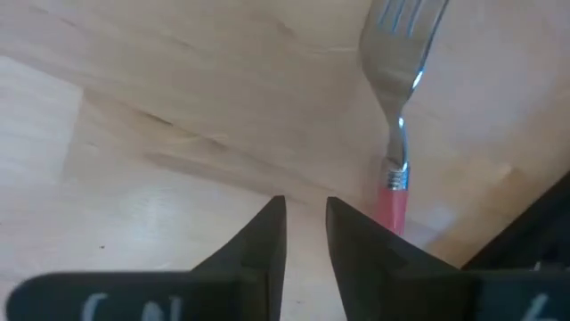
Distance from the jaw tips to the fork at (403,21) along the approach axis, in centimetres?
0.8 centimetres
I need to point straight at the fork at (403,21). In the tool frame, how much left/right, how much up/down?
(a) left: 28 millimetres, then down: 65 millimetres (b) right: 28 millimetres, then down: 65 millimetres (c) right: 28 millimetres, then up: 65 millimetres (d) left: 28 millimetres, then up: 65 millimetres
c
